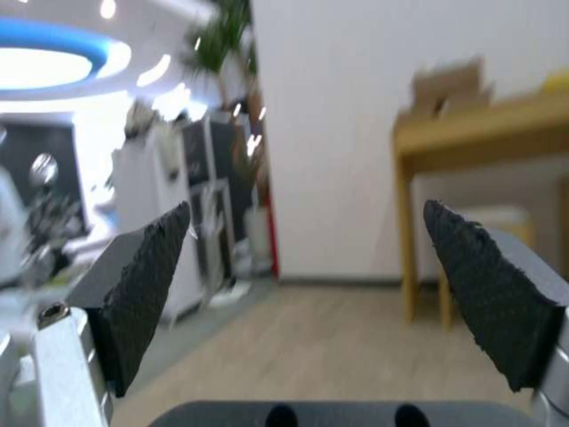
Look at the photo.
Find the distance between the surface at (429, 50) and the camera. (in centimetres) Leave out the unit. 168.2
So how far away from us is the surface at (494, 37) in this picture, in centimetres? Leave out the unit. 153.4
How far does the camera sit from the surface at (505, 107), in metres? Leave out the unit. 1.132
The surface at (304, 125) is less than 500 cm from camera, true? yes
